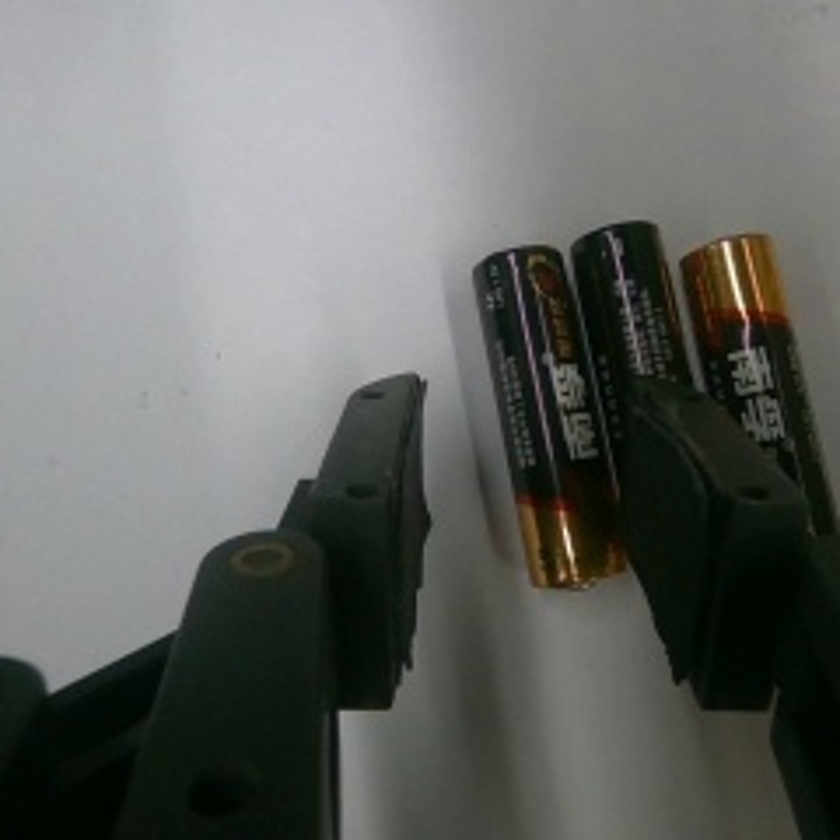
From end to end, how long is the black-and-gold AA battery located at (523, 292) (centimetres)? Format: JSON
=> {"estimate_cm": 5}
